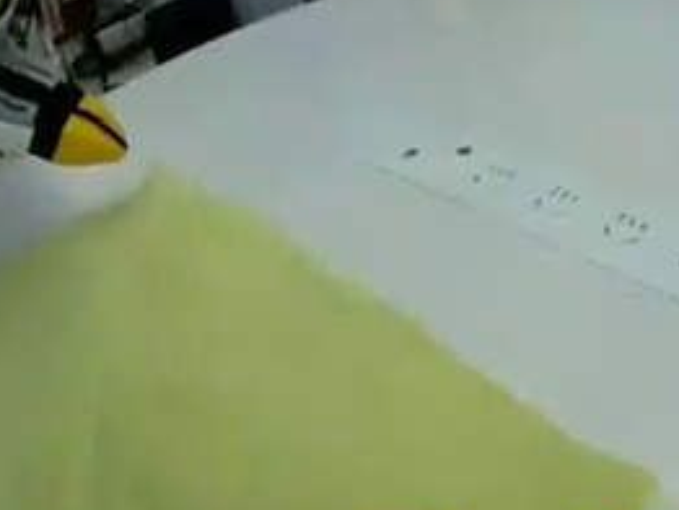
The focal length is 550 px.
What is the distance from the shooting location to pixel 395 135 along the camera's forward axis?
14.36 inches

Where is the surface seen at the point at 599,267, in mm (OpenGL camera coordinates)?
(117, -6, -228)

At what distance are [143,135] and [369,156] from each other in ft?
0.812

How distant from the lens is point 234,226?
31.4 cm

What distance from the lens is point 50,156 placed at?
0.310 meters

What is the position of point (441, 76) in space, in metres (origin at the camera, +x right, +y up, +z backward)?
(0.079, 0.149, -0.435)

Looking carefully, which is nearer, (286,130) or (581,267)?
(581,267)

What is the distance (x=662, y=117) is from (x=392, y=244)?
217mm

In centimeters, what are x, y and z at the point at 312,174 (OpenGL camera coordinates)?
(-1.8, 5.0, -34.8)

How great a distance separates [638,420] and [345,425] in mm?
106

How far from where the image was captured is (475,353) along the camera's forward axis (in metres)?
0.210

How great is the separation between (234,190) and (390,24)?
1.107ft

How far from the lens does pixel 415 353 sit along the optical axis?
0.688 feet

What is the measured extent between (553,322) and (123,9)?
15.992 ft

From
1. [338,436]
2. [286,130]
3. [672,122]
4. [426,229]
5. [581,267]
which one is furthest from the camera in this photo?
[286,130]

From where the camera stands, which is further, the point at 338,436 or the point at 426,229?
the point at 426,229

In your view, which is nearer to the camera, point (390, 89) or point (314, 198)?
point (314, 198)

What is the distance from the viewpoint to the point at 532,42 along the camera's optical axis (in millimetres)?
471

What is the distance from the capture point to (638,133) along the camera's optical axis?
311 millimetres

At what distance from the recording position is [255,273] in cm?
27.5

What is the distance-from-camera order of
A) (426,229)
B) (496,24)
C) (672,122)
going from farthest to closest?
(496,24) → (672,122) → (426,229)

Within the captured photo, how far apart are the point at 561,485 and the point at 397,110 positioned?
12.01 inches

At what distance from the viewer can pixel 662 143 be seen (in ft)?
0.971
